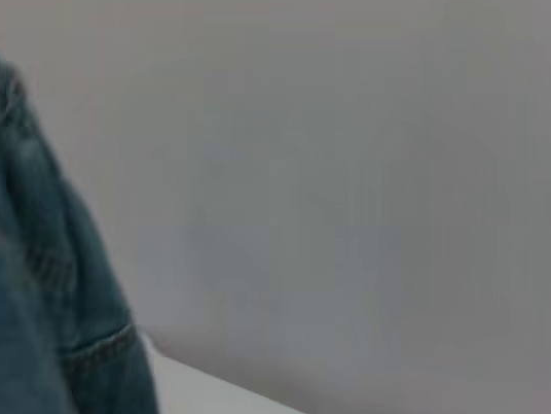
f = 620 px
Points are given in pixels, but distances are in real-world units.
how far away is the spot at pixel (x=263, y=228) from the spot at pixel (x=510, y=102)
Answer in a sentence.
The segment joining the spot at pixel (x=510, y=102) and the spot at pixel (x=263, y=228) has a length of 19 cm.
The spot at pixel (x=225, y=42) and the spot at pixel (x=418, y=60): which of them is farther from the lens? Answer in a sentence.
In this photo, of the spot at pixel (x=225, y=42) and the spot at pixel (x=418, y=60), the more distant one is the spot at pixel (x=225, y=42).
How far away does the spot at pixel (x=503, y=49) sit from the point where this was shot? Answer in a sentence.
Relative to the camera, the spot at pixel (x=503, y=49) sits at a depth of 34 cm.
ok so the spot at pixel (x=263, y=228) and the spot at pixel (x=420, y=3), which one is further away from the camera in this shot
Answer in a sentence.
Checking the spot at pixel (x=263, y=228) against the spot at pixel (x=420, y=3), the farther from the camera turns out to be the spot at pixel (x=263, y=228).
